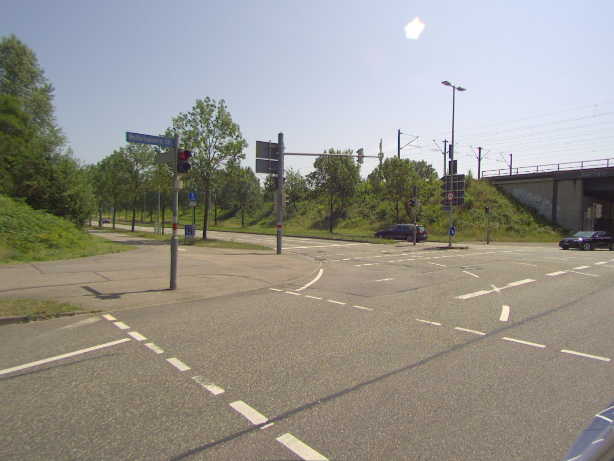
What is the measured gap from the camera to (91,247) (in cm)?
1777

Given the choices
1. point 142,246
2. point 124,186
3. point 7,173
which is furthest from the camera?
point 124,186

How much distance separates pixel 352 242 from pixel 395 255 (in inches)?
402

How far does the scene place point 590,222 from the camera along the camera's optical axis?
133ft

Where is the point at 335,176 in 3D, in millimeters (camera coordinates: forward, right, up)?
(46434, 3490, 6378)

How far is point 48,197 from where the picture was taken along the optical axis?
24.1m

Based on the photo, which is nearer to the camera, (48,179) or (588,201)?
(48,179)

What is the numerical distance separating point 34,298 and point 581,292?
38.1 ft

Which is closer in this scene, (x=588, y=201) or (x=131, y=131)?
(x=131, y=131)

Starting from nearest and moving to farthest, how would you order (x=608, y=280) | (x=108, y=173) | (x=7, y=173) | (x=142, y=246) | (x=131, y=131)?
(x=131, y=131), (x=608, y=280), (x=142, y=246), (x=7, y=173), (x=108, y=173)

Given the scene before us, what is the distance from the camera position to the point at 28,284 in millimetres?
8296

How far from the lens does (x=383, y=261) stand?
16.1m

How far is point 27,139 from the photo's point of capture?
2997 centimetres

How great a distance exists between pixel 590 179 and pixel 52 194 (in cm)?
4888

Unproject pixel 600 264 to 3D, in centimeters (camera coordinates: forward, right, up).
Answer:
(1540, 1172, -130)

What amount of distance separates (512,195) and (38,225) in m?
45.6

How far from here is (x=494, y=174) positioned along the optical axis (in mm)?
47615

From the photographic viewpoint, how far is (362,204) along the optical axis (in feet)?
194

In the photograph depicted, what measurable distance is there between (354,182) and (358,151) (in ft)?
75.3

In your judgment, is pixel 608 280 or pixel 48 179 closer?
pixel 608 280

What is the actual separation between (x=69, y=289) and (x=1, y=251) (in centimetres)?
715

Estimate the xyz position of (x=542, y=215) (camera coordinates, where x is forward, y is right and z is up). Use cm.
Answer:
(4118, 2525, 157)

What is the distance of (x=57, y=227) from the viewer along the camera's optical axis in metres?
19.1
